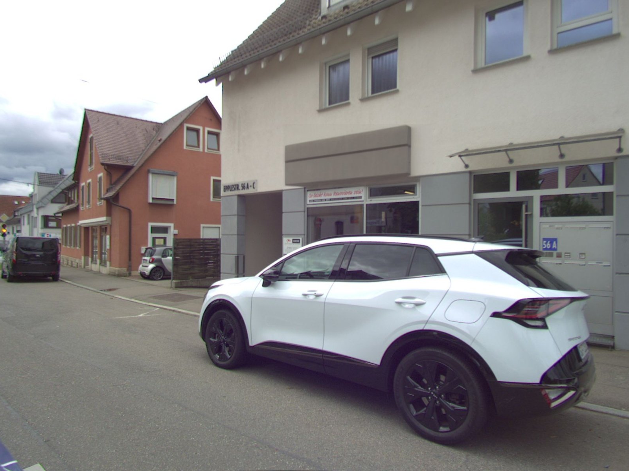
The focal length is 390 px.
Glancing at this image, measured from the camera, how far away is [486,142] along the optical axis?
7.01m

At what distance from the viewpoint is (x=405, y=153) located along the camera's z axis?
25.5 ft

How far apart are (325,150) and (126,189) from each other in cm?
1414

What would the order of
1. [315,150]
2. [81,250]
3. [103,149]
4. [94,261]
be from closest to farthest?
[315,150], [103,149], [94,261], [81,250]

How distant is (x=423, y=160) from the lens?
7.69m

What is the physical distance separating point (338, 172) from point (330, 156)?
0.43m

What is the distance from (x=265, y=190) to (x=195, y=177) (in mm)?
12838

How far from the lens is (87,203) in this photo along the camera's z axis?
932 inches

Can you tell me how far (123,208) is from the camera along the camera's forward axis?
19.0 m

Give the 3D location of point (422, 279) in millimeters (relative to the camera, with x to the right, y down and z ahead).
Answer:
(899, 358, 3376)

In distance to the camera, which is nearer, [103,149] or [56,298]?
[56,298]

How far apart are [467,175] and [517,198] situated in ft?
2.89

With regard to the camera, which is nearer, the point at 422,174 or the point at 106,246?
the point at 422,174

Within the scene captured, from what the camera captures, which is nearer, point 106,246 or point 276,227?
point 276,227

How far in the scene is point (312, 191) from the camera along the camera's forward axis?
9.40 m

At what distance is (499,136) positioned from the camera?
22.7 ft

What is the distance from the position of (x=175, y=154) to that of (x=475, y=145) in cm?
1751

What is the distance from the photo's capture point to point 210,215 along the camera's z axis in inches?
879

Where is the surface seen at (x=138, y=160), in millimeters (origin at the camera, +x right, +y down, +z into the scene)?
(-9824, -4076, 21279)

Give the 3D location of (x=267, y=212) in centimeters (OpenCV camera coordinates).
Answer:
(-150, -72, 1233)

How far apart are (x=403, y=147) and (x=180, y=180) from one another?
1614 centimetres

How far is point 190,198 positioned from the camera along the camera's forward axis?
2152 centimetres

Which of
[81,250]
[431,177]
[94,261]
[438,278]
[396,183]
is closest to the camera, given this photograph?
[438,278]
